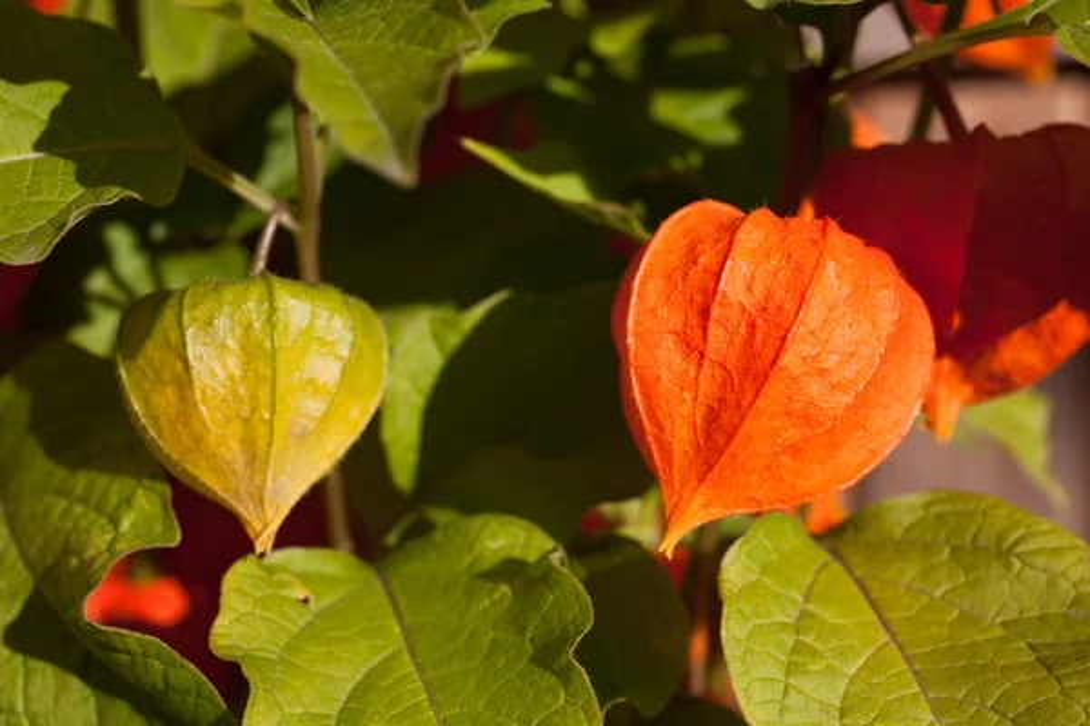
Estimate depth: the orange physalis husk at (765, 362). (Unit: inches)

It's roughly 11.3 inches from the lens.

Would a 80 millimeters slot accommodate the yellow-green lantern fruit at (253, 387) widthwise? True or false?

True.

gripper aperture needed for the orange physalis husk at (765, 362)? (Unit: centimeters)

Around 4.8 centimeters across.

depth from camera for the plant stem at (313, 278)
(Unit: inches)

Around 13.1 inches.

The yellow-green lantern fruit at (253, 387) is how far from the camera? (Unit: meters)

That's 0.295 meters.

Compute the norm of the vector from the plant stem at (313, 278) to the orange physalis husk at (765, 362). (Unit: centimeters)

8.7 centimeters

